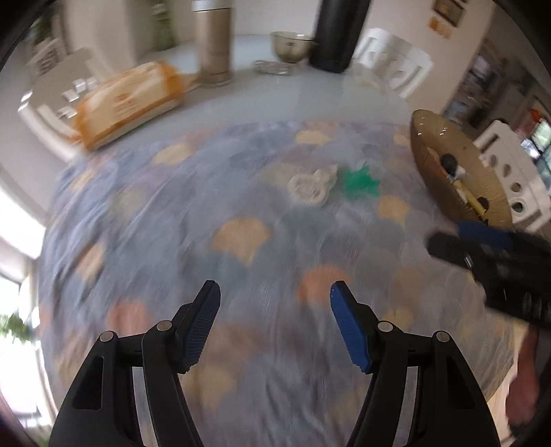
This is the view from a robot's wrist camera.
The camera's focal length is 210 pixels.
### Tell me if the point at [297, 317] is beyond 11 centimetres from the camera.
yes

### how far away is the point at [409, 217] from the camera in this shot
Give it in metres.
Approximately 0.235 metres.

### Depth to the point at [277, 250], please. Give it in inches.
Estimated at 7.9 inches.

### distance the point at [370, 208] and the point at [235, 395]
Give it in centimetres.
24.2 centimetres

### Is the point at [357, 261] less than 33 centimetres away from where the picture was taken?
yes

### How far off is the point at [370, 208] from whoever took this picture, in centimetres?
That's 23.3 centimetres.

